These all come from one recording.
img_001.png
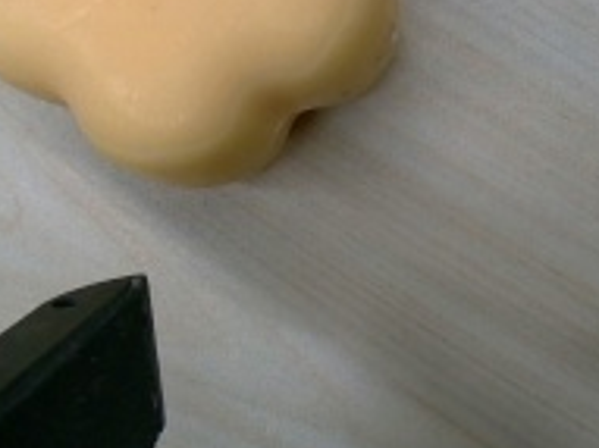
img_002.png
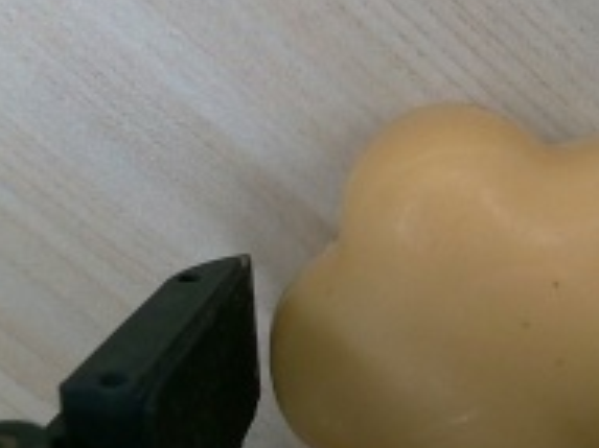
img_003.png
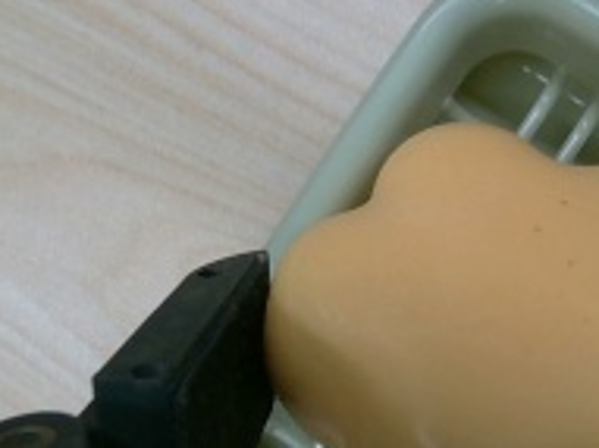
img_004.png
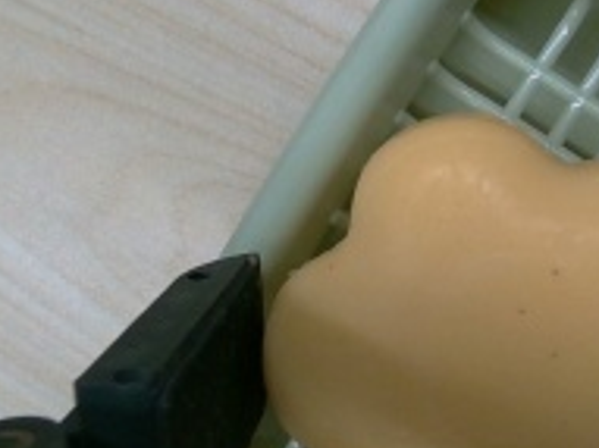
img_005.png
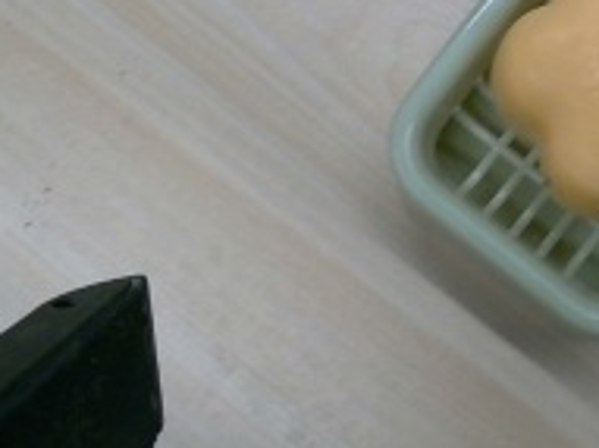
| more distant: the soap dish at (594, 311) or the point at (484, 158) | point at (484, 158) |
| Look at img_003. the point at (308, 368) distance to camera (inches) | 3 |
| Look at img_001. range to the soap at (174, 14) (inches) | 4 |
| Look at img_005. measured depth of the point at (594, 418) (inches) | 7 |
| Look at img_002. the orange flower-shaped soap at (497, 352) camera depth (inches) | 3 |
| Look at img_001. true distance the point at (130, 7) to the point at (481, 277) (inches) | 3 |
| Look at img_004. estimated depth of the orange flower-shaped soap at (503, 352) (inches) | 3 |
